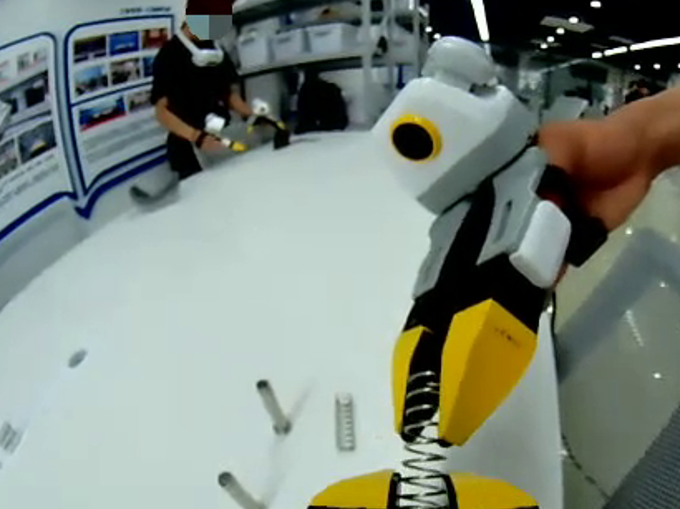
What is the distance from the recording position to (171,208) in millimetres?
955

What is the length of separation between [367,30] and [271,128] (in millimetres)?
928

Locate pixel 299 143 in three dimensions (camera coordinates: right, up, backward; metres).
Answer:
(-0.204, 0.520, -1.593)

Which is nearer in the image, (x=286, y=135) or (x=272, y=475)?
(x=272, y=475)

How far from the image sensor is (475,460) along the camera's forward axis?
0.220 metres

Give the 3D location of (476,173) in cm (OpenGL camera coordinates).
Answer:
(6.7, 4.3, -16.4)

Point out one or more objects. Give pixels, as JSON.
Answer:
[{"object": "coil", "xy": [423, 465]}]

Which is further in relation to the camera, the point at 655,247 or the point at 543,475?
the point at 655,247

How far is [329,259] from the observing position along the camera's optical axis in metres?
0.534

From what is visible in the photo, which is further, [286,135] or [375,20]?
[375,20]

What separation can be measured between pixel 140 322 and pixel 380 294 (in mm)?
353

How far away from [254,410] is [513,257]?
0.892 ft

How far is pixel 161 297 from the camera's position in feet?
1.659

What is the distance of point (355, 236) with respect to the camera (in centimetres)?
59.8

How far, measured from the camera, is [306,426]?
0.275 metres

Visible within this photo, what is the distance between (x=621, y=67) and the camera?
13.601 feet

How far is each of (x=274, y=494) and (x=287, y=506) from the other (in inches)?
0.60

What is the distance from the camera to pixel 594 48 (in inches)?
167.97
